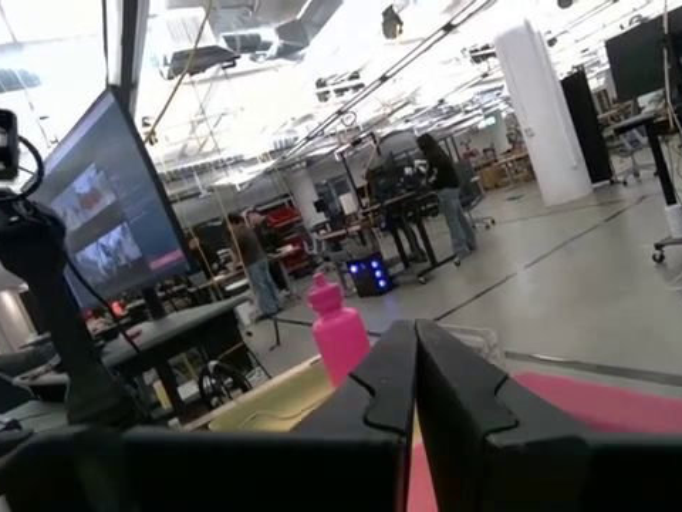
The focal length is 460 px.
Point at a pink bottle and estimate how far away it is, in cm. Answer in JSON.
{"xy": [338, 330], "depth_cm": 63.3}
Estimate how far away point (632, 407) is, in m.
0.358
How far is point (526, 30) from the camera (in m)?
5.423
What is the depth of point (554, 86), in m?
5.625
